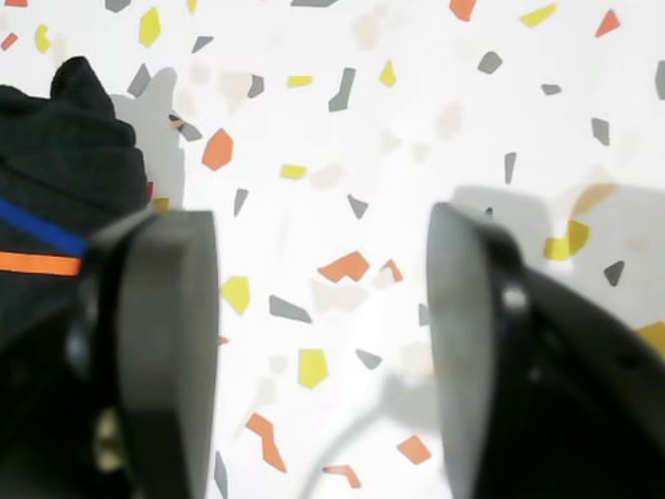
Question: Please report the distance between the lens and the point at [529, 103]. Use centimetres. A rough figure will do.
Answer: 21 cm

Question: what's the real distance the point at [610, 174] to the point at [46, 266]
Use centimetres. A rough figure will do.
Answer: 19 cm

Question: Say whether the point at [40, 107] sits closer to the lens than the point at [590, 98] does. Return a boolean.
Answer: false

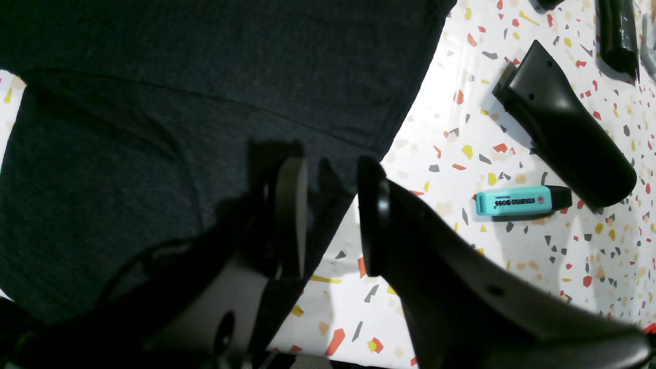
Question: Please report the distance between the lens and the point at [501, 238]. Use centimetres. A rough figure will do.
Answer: 26 cm

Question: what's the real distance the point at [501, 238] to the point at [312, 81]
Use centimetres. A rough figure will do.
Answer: 22 cm

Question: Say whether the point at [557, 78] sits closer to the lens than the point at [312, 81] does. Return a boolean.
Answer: false

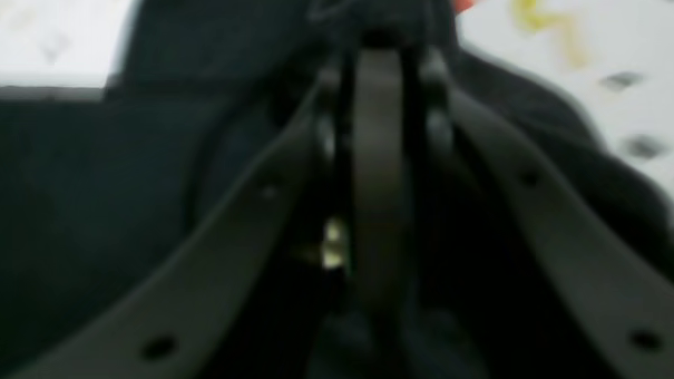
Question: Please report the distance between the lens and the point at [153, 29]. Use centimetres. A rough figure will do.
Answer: 18 cm

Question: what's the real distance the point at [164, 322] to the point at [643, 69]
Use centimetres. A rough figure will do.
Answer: 15 cm

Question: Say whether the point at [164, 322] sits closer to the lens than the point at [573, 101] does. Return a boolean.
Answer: true

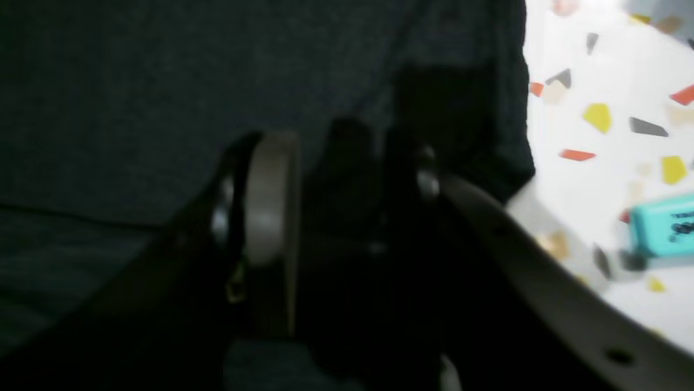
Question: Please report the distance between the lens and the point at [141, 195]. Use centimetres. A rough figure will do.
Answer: 19 cm

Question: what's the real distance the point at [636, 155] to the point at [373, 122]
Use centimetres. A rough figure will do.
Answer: 11 cm

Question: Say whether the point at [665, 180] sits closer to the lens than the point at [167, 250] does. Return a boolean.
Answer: false

